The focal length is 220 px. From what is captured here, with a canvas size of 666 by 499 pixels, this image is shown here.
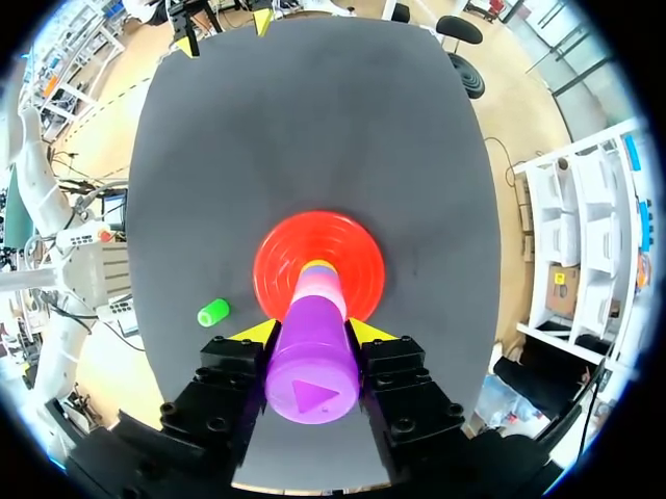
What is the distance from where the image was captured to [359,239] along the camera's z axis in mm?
271

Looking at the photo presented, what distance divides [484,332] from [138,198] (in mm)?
667

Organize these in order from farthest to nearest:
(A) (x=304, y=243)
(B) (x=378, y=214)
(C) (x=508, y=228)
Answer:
(C) (x=508, y=228), (B) (x=378, y=214), (A) (x=304, y=243)

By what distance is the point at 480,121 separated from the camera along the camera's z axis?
3.400 ft

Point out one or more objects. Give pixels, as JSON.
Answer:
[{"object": "purple cylinder", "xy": [310, 364]}]

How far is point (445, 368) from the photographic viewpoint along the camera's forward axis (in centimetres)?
28.6

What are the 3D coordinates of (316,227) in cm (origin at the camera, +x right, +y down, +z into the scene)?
(-0.4, -2.0, 27.2)

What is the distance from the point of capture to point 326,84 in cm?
29.1

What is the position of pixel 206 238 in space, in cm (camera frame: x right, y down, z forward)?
(-16.8, -0.7, 29.4)

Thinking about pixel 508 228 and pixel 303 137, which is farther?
pixel 508 228

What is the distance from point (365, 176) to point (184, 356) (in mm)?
417

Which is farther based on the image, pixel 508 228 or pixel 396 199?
pixel 508 228

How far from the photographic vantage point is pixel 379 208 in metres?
0.29

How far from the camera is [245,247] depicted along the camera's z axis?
0.962 feet

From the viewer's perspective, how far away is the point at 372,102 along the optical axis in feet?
0.95

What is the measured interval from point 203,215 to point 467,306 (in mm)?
435

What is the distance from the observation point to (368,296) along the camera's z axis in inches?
10.60

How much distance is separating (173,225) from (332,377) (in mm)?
340
